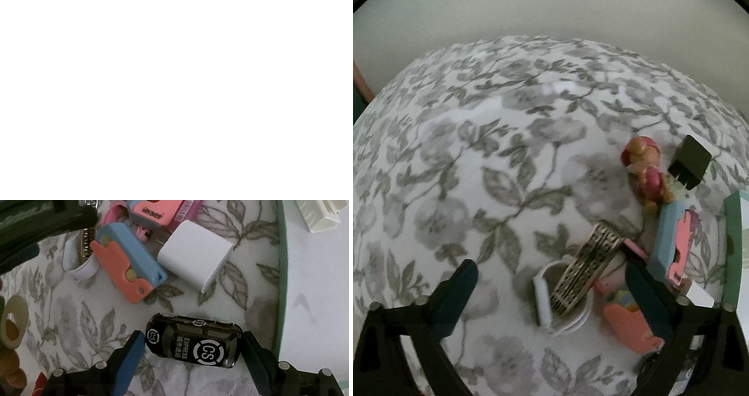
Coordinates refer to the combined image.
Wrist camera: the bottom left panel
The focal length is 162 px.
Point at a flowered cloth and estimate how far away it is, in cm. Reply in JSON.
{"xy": [214, 393], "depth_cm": 11.3}
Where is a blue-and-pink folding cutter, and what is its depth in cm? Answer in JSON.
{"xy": [128, 262], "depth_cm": 11.1}
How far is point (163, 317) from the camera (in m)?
0.108
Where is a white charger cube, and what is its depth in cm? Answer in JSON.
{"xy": [195, 256], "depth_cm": 10.5}
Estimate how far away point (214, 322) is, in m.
0.107
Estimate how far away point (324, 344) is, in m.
0.099
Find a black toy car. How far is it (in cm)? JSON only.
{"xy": [194, 343], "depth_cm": 9.6}
